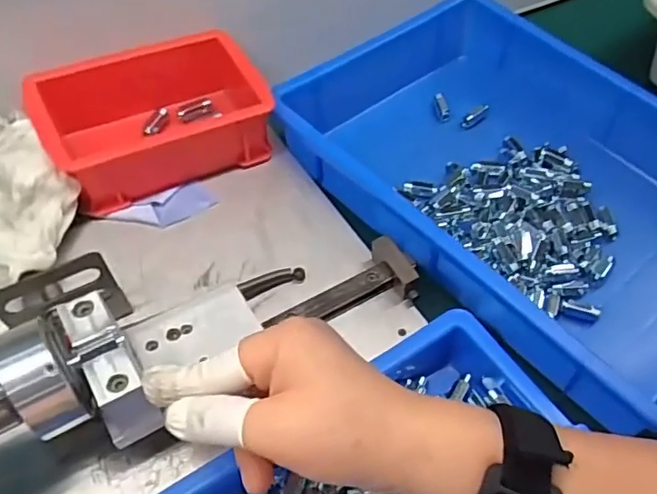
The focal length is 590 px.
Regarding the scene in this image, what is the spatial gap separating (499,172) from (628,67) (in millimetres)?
216

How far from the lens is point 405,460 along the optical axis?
0.775 ft

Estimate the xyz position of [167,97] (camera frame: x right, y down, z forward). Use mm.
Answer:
(-125, -116, 493)

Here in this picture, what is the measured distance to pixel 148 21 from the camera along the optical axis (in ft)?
2.449

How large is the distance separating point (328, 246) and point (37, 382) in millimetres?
206

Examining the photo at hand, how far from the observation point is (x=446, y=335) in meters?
0.362

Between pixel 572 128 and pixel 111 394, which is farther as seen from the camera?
pixel 572 128

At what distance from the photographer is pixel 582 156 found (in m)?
0.526

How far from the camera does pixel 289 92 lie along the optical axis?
47.3cm

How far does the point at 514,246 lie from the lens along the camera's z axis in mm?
412

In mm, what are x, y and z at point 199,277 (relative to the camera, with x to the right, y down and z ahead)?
(-86, 22, 407)

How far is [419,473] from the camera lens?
0.237 metres

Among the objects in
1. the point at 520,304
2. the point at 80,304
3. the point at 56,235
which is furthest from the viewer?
the point at 56,235

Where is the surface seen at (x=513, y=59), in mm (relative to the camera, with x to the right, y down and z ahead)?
(171, -171, 540)

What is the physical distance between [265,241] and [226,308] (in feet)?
0.274

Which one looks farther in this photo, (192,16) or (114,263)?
(192,16)

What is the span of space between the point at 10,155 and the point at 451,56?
384 mm

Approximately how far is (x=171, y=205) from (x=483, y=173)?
0.808 ft

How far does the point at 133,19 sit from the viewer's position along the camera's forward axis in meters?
0.743

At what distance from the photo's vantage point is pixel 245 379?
25.9 cm

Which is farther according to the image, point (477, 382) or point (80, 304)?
point (477, 382)

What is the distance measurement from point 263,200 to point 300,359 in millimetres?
216

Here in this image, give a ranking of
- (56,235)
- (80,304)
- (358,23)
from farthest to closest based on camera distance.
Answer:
(358,23), (56,235), (80,304)
